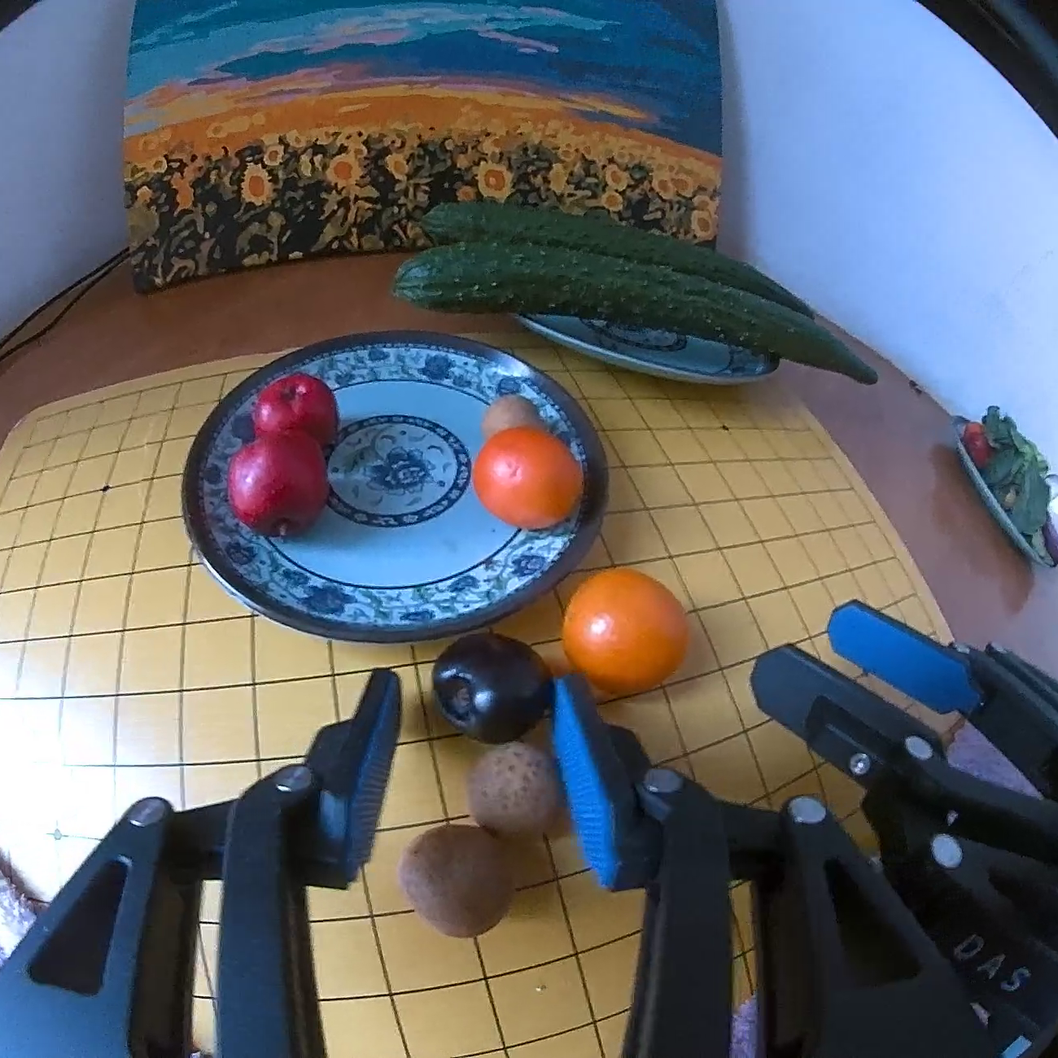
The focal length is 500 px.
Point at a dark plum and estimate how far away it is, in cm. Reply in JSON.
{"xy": [491, 686], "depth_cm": 11.1}
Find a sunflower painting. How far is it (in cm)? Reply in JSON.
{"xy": [424, 131], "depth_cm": 25.8}
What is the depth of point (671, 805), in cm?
6.9
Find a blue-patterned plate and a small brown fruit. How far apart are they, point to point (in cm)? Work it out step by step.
Blue-patterned plate: at (404, 587), depth: about 14.6 cm
Small brown fruit: at (511, 413), depth: about 16.6 cm
Gap in the image plane: about 6.7 cm
Depth gap = 16.6 - 14.6 = 2.0 cm
Distance = sqrt(gap in the image plane^2 + depth gap^2) = sqrt(6.7^2 + 2.0^2) = 7.0 cm
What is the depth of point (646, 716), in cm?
13.4
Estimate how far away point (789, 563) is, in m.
0.174
